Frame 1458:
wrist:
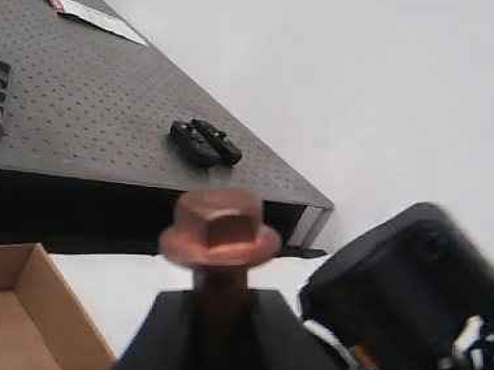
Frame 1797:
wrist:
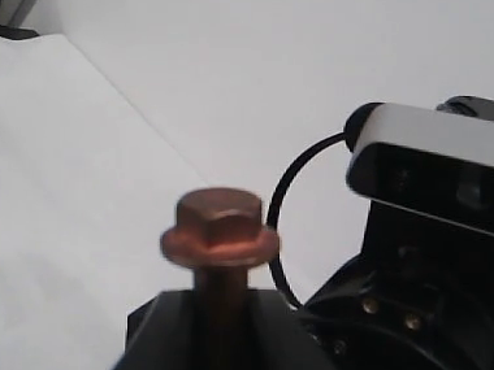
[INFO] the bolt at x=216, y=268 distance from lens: 9.9cm
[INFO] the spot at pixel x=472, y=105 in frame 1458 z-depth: 84.4cm
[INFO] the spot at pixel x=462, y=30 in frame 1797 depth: 65.6cm
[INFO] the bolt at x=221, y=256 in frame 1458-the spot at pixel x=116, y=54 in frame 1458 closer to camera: the bolt at x=221, y=256 in frame 1458
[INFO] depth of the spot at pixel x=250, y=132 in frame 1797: 74.5cm
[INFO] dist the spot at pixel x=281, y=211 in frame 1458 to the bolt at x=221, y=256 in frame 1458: 81.3cm
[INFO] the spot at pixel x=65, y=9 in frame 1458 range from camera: 119.1cm
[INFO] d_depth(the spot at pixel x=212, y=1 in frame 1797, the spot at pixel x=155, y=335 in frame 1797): 63.5cm
